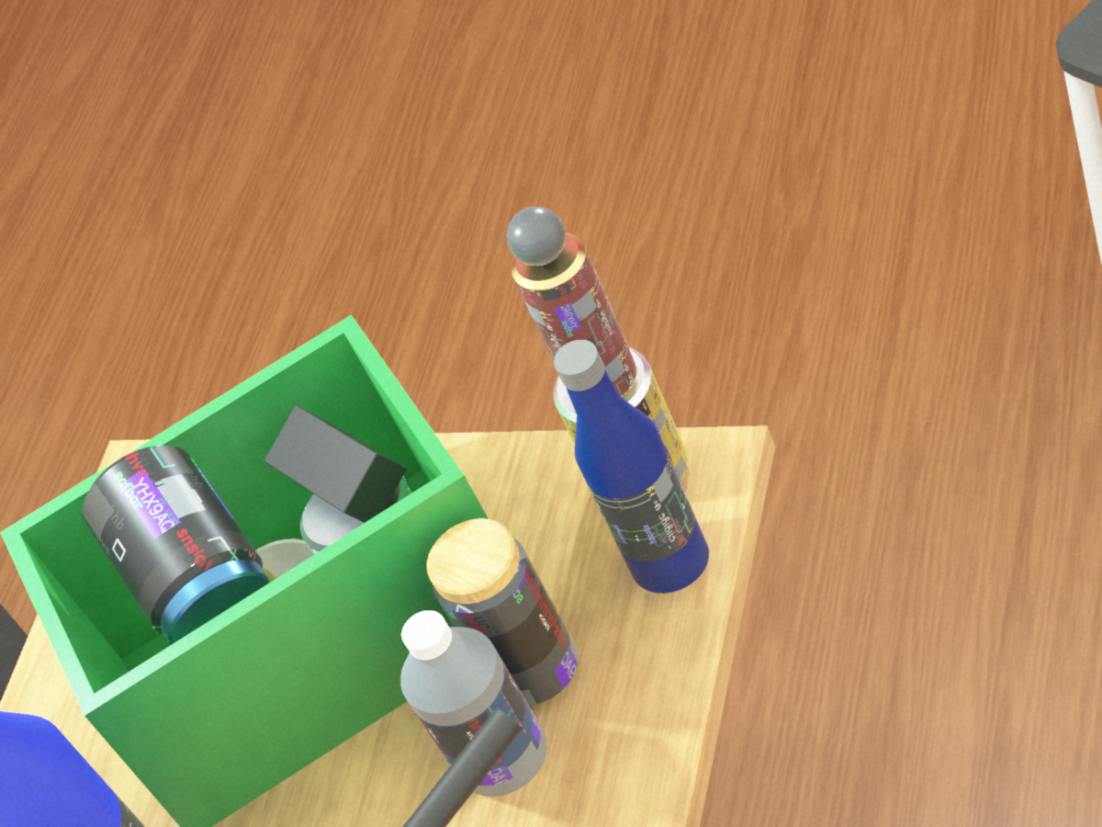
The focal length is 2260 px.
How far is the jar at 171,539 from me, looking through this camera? Estimated at 1.54 metres.
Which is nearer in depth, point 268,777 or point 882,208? Point 268,777 is in front.
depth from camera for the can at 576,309 Close to 1.54 metres.
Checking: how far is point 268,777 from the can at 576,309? Straight line: 0.41 metres.
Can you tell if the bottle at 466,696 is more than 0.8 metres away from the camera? yep
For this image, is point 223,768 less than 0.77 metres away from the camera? nope
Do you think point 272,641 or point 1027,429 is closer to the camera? Point 272,641, by the look of it.
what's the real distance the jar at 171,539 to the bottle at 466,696 Best guess: 0.23 metres.
